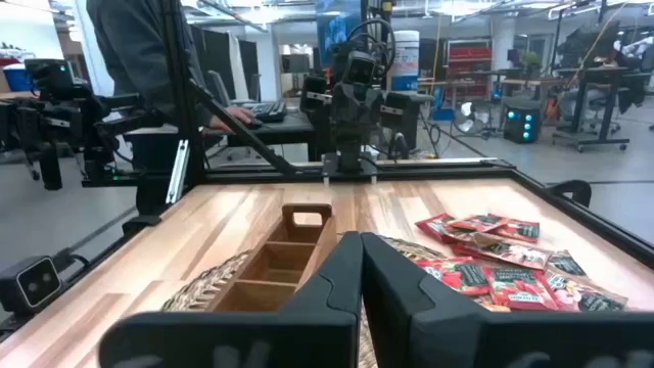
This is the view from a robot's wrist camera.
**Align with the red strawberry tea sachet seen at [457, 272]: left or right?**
Going by the photo, right.

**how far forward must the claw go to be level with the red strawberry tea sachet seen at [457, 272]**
241 millimeters ahead.

